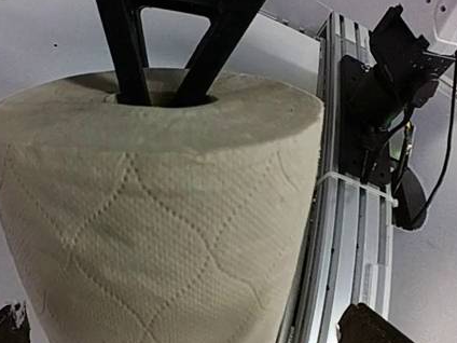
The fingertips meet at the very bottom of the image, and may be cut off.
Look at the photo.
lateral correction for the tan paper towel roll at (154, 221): left by 0.7 cm
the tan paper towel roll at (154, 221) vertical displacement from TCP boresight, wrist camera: up by 3.3 cm
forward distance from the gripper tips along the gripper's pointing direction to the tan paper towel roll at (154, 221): 0.9 cm
